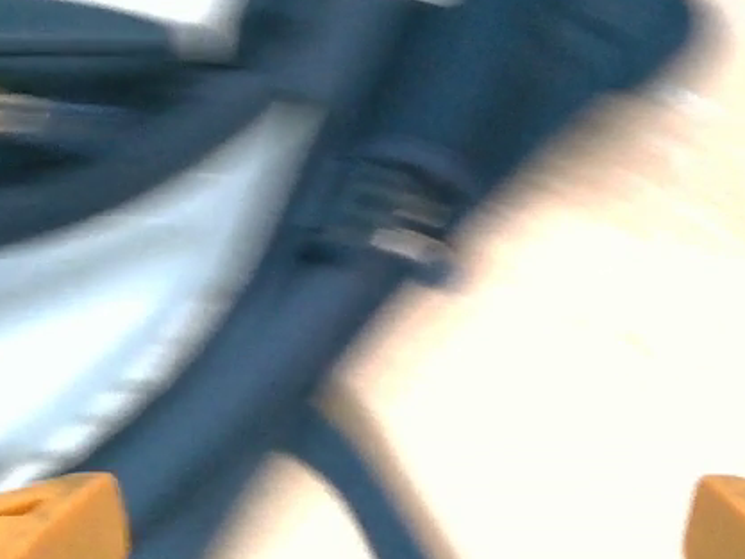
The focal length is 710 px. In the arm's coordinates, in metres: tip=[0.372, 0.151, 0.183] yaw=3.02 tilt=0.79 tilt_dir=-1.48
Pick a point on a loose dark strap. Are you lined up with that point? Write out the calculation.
Loose dark strap: at (379, 527)
Where the gripper would land, going straight down: (507, 485)
Error right in the picture ≈ -0.048 m
Error up in the picture ≈ -0.015 m
Picture right, in the arm's axes = (cos(yaw), sin(yaw)) = (cos(3.02), sin(3.02)) = (-0.993, 0.121)
Picture up, in the arm's axes = (-sin(yaw), cos(yaw)) = (-0.121, -0.993)
Move = error right · picture right + error up · picture up = -0.048 · (-0.993, 0.121) + (-0.015) · (-0.121, -0.993) = (0.049, 0.009) m
Target = tip + move = (0.372, 0.151) + (0.049, 0.009) = (0.421, 0.160) m
Length of the move = √(0.049² + 0.009²) = 0.050 m
Lined up (within 0.02 m)? 0.050 ≥ 0.02, so no
